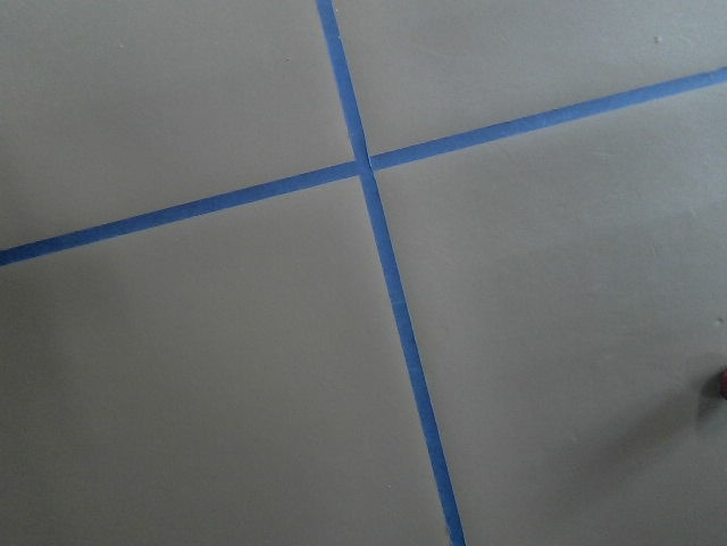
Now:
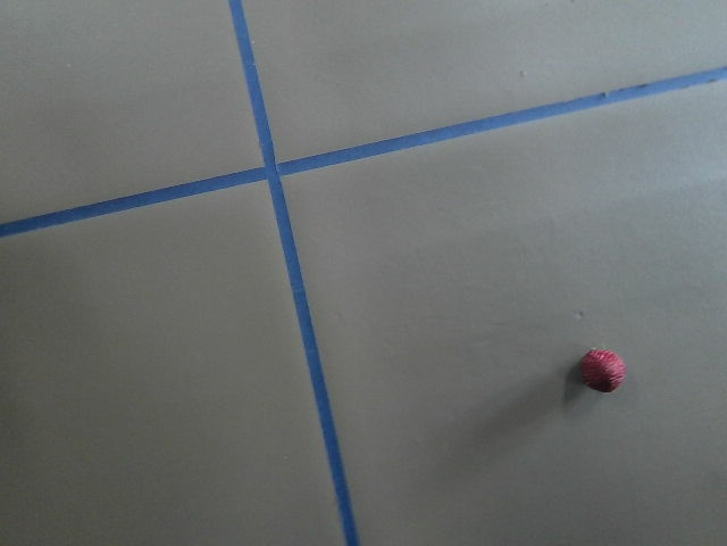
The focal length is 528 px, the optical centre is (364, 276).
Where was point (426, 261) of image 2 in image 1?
[544, 265]
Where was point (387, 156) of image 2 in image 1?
[498, 143]
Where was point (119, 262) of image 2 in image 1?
[195, 276]
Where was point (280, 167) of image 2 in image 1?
[373, 161]
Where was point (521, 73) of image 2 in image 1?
[655, 38]
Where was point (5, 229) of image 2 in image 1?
[63, 242]
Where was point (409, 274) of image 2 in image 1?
[525, 281]
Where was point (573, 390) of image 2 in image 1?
[708, 405]
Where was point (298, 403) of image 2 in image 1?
[402, 428]
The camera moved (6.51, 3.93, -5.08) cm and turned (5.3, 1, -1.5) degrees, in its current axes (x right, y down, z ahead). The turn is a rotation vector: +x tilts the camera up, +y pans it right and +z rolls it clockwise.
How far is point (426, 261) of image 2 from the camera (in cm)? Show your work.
In image 1: (544, 265)
Lens distortion: small
Without the rotation = (544, 265) rotated by (-5.3, -1, 1.5) degrees = (534, 318)
Shift in x = 534 - 426 = 108 px
Pixels from centre = 534 - 364 = 170 px
Depth = (focal length · move right - pixels from centre · move ahead) / shift = (528 · 6.51 - 170 · (-5.08)) / 108 = (3437.28 - (-863.6)) / 108 = 4300.88 / 108 = 39.8 cm
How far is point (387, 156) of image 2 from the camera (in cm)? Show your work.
In image 1: (498, 143)
Lens distortion: small
Without the rotation = (498, 143) rotated by (-5.3, -1, 1.5) degrees = (489, 198)
Shift in x = 489 - 387 = 102 px
Pixels from centre = 489 - 364 = 125 px
Depth = (focal length · move right - pixels from centre · move ahead) / shift = (528 · 6.51 - 125 · (-5.08)) / 102 = (3437.28 - (-635)) / 102 = 4072.28 / 102 = 39.9 cm
